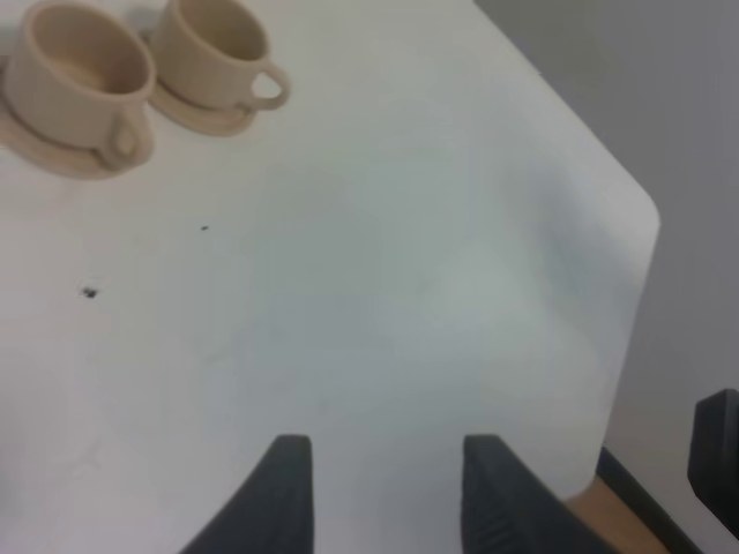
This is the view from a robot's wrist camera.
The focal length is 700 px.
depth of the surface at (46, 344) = 10.8 inches.
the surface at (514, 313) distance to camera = 18.3 inches.
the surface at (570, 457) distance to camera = 16.6 inches.
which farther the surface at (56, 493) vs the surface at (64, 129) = The surface at (64, 129).
